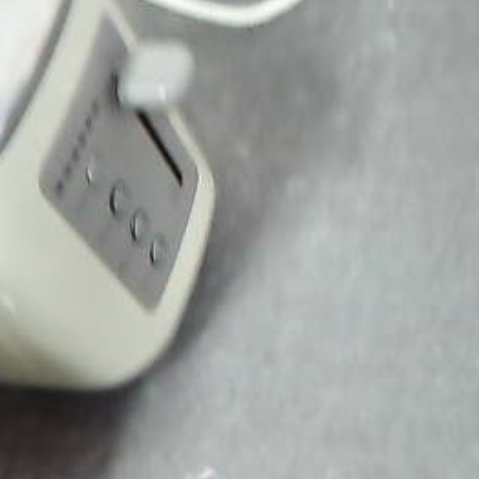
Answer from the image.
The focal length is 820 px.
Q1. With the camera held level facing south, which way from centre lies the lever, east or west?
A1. east

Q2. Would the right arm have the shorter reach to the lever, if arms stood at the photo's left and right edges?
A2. no

